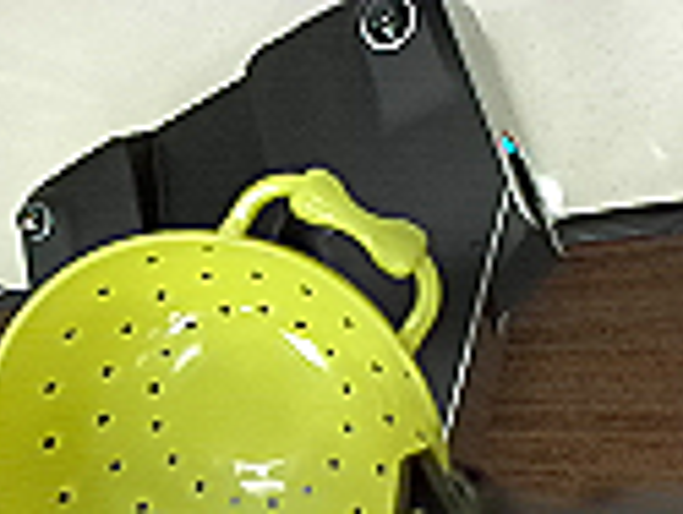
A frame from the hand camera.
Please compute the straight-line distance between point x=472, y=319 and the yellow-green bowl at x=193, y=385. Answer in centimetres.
Just about 31 cm.
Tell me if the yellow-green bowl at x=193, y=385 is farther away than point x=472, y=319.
No
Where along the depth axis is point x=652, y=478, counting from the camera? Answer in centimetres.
The depth is 59 cm.
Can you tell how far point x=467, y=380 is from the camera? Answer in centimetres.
42 cm.
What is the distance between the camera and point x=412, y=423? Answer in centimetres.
Roughly 15 cm from the viewpoint.
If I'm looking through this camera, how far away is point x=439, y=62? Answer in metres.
Close to 0.45 m.
